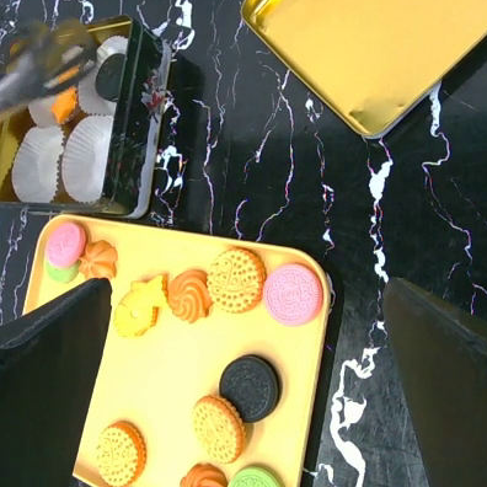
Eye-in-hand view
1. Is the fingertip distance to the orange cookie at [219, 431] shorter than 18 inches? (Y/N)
Y.
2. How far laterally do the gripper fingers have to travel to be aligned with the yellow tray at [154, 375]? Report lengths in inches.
3.1 inches left.
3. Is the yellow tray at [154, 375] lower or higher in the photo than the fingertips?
Lower.
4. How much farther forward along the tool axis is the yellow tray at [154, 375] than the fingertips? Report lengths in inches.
3.2 inches.
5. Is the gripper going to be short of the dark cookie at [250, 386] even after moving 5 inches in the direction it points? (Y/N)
N.
